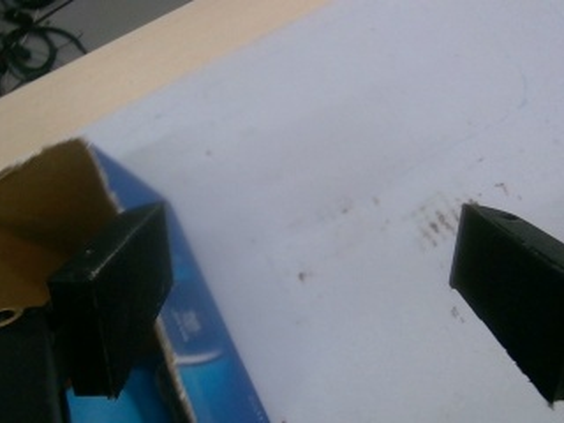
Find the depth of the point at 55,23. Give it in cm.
Around 119.8 cm.
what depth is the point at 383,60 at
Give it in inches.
Depth: 15.7 in.
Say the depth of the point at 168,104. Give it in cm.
Looks like 40.0 cm.
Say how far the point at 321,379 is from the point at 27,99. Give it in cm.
My estimate is 43.1 cm.
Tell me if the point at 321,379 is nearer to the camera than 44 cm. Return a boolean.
true
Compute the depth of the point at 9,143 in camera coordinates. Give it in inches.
16.2 in from the camera.
